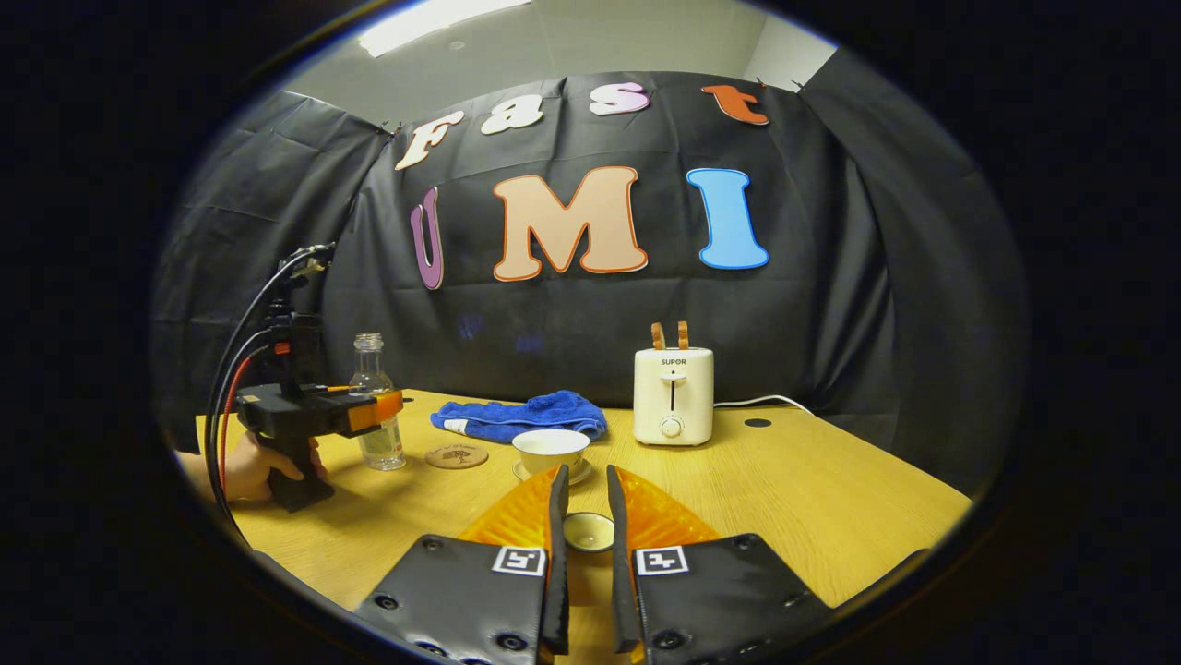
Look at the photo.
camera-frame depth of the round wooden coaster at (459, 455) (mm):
380
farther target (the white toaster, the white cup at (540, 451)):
white toaster
